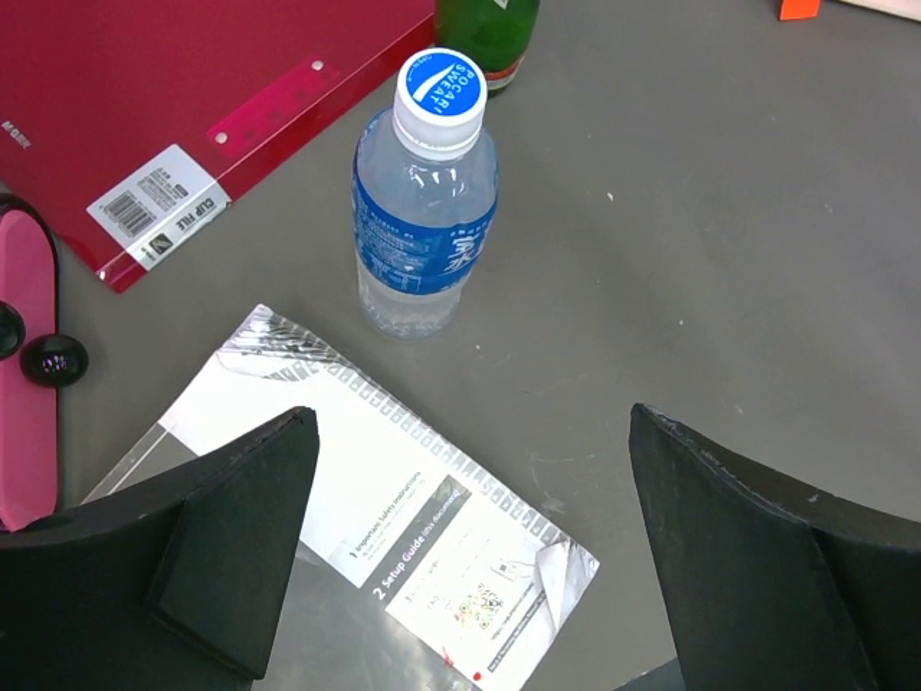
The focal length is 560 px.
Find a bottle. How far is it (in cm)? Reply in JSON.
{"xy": [426, 166], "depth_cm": 19.7}
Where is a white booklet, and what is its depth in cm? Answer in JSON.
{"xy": [426, 540], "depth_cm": 32.7}
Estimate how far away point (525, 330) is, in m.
0.381
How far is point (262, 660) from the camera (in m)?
0.114
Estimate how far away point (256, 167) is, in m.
0.377
